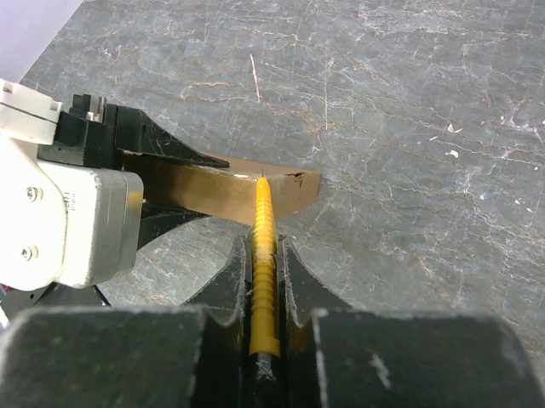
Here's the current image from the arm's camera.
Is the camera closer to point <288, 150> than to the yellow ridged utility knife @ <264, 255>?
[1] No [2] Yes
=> [1]
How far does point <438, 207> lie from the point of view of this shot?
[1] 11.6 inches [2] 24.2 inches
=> [1]
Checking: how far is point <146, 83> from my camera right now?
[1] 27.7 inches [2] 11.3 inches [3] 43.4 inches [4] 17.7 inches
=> [4]
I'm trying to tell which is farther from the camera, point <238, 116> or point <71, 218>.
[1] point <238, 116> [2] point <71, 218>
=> [1]
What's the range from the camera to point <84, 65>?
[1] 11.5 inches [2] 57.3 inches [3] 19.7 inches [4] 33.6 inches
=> [3]
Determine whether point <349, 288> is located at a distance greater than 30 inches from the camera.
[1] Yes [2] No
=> [2]
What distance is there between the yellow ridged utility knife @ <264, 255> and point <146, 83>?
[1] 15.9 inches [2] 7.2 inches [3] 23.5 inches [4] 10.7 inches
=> [1]
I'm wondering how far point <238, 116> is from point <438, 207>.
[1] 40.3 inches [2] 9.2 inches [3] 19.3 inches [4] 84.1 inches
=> [2]
